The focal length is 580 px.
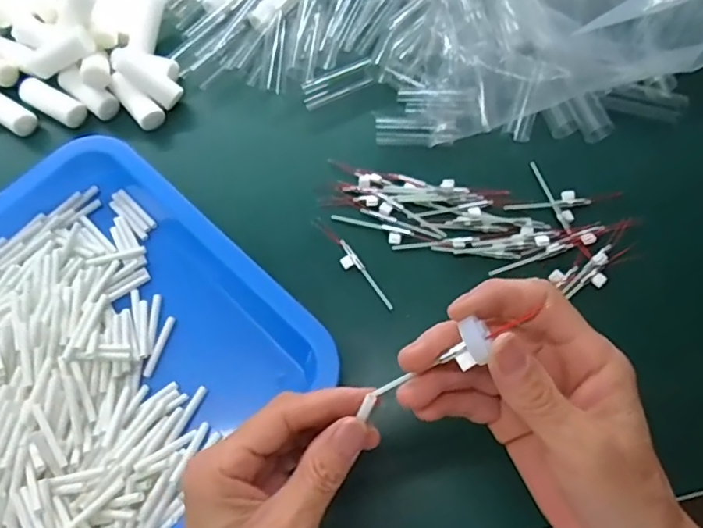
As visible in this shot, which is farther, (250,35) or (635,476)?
(250,35)

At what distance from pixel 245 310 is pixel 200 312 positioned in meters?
0.030

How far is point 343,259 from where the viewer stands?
15.64 inches

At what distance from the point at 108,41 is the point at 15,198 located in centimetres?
14.2

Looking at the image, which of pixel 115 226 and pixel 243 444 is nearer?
pixel 243 444

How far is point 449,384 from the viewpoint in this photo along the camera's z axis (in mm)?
256

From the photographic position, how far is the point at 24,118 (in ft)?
1.446

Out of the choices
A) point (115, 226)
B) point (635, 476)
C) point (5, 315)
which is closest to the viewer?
point (635, 476)

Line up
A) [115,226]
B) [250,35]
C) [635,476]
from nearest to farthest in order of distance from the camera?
[635,476] < [115,226] < [250,35]

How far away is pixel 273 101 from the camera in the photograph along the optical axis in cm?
46.4

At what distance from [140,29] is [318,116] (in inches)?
6.22

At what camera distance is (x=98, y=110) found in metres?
0.443

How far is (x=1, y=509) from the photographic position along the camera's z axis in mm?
317

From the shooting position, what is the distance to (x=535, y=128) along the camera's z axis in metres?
0.419

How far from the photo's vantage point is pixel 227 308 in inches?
15.22

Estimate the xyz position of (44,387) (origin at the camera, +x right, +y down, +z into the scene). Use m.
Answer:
(-0.184, 0.074, 0.348)

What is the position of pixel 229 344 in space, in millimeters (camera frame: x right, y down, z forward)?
(-81, 53, 381)

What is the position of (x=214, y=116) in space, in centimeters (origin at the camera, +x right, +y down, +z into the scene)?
(-11.0, -11.8, 46.6)

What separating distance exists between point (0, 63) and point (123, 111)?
0.104 m

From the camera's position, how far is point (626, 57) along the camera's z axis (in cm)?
42.8

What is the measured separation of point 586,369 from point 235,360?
0.222 meters

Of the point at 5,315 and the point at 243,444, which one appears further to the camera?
the point at 5,315

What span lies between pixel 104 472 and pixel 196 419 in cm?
5.8
